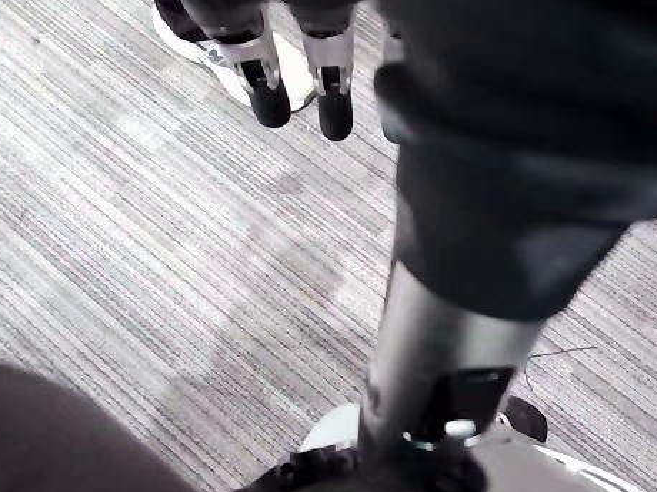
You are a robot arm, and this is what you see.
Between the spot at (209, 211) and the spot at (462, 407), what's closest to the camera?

The spot at (462, 407).

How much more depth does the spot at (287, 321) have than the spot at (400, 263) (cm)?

47.7 cm.

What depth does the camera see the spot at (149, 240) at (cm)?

62.6 cm.

